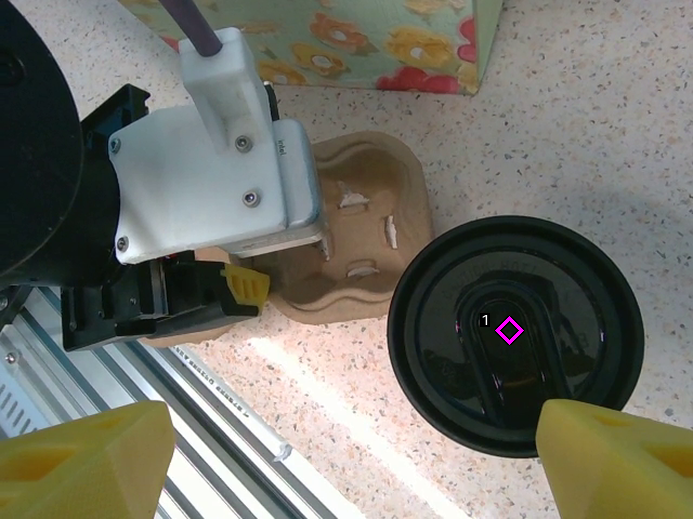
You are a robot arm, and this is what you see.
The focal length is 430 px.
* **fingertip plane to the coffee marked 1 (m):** 0.053
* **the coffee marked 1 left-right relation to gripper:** right
